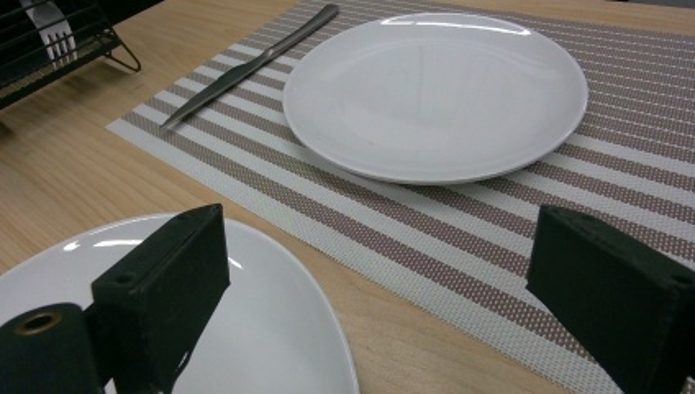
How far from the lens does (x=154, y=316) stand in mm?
61

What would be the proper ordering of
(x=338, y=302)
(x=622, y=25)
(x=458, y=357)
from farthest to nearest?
(x=622, y=25), (x=338, y=302), (x=458, y=357)

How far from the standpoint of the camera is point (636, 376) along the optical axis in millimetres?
63

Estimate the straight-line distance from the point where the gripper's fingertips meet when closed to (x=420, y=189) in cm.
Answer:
10.0

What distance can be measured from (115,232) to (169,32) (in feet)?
1.026

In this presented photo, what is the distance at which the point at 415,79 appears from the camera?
0.890 ft

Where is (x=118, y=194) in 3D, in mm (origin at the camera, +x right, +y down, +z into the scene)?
(-152, -1, 237)

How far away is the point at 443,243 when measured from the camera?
18.2 cm

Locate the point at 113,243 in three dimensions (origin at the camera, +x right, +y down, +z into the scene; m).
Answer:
(-0.121, 0.024, 0.184)

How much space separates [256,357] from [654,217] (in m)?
0.203

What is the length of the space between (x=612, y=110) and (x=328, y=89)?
0.194 meters

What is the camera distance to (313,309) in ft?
0.479

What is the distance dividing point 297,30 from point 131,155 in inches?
7.54

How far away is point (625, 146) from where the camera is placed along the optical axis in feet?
0.684

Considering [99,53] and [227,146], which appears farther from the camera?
[99,53]

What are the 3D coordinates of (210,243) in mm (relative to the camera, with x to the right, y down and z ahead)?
(-31, 11, 81)

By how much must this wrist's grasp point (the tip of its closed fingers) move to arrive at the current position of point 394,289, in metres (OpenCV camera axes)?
(0.014, 0.038, 0.057)

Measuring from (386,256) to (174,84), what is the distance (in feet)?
0.861

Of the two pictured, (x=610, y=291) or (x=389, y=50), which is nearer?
(x=610, y=291)

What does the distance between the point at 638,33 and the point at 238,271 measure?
1.147 ft

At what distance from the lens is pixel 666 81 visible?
0.242 m

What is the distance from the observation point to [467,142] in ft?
0.721

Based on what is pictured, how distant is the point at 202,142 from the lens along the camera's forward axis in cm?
26.1

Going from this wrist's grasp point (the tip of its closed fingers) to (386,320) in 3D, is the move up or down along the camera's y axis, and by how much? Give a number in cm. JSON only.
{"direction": "down", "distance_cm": 4.9}

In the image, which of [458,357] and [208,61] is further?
[208,61]

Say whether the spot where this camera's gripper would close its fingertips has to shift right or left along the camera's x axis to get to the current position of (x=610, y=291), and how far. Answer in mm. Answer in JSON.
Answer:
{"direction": "right", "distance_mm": 42}

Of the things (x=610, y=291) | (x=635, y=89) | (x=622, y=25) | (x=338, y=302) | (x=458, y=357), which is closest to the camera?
(x=610, y=291)
